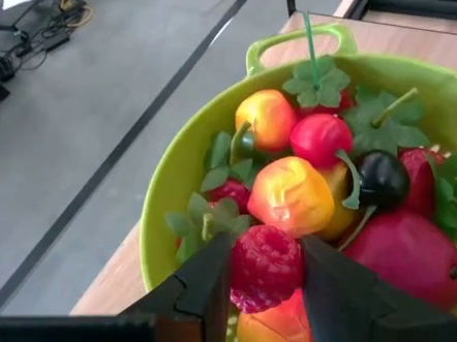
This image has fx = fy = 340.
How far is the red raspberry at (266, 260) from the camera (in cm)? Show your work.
True size: about 2.4 cm
Endpoints: (266, 225), (266, 309)
Size in the image = 309 - 225 = 84 px
Depth = focal length * true size / size in the image = 340 * 2.4 / 84 = 9.7 cm
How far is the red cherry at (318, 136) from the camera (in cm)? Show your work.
True size: about 2.1 cm
Endpoints: (301, 119), (335, 152)
Size in the image = sqrt((335 - 301)^2 + (152 - 119)^2) = 47 px
Depth = focal length * true size / size in the image = 340 * 2.1 / 47 = 15.2 cm
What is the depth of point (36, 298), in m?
1.35
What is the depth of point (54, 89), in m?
2.04
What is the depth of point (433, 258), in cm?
12.0
